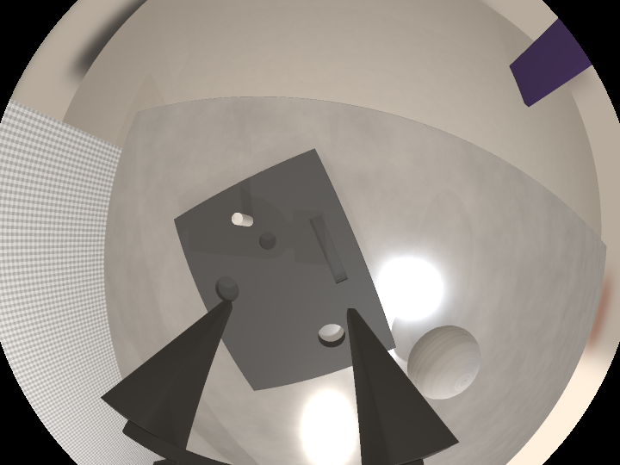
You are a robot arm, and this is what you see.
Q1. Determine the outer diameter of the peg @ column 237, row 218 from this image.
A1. 0.3 in.

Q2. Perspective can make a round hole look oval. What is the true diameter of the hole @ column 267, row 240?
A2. 0.5 in.

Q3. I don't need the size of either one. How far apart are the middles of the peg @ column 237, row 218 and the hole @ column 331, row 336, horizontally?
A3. 4.3 in.

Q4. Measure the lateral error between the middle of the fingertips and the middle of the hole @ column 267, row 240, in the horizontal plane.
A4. 1.6 in.

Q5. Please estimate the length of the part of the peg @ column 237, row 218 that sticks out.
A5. 0.9 in.

